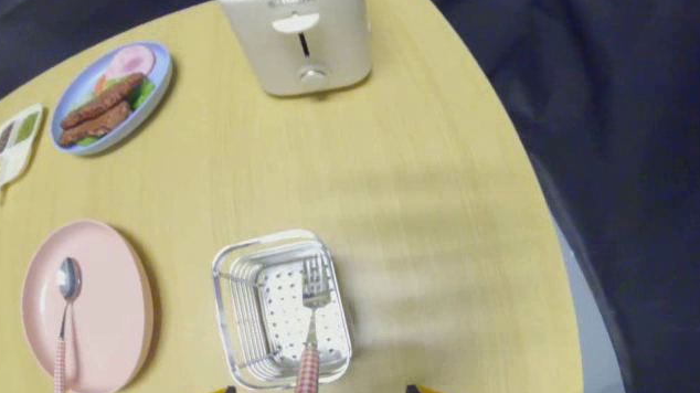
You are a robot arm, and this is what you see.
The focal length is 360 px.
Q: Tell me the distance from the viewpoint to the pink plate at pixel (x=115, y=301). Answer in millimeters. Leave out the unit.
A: 292
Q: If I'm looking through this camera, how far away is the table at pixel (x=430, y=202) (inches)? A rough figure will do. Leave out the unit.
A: 13
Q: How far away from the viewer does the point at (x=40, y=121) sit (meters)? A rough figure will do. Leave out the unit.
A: 0.41
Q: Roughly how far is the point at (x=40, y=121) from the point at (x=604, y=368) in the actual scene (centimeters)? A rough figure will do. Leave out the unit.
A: 143
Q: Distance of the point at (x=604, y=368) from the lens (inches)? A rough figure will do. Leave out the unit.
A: 27
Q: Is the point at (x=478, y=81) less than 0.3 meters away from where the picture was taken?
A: No
